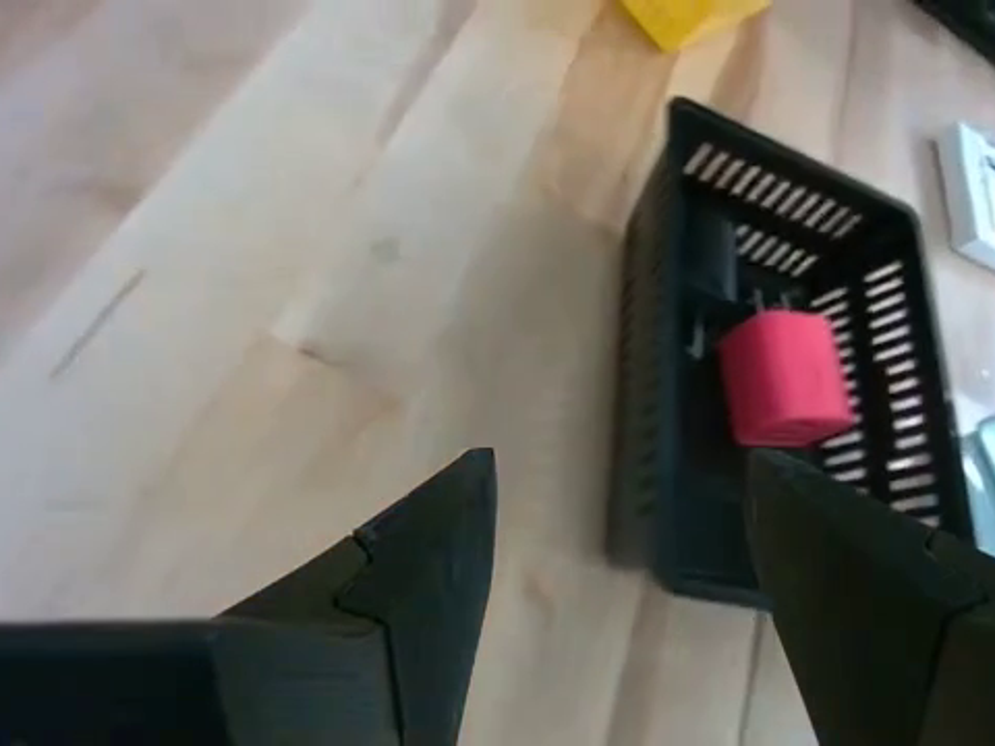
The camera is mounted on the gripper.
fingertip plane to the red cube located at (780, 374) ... 11.3 cm.
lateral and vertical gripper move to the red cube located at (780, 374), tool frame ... 5.8 cm right and 2.2 cm down.
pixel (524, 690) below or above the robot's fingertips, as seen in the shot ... Below.
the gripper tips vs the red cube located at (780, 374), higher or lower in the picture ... Lower.
